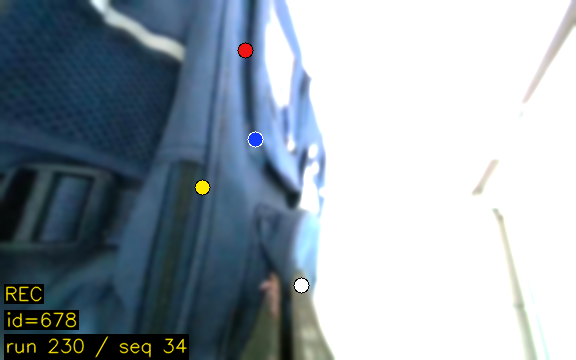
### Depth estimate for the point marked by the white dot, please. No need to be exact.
8cm.

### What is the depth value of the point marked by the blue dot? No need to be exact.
11cm.

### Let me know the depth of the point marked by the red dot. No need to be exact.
11cm.

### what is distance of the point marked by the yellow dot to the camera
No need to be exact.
8cm.

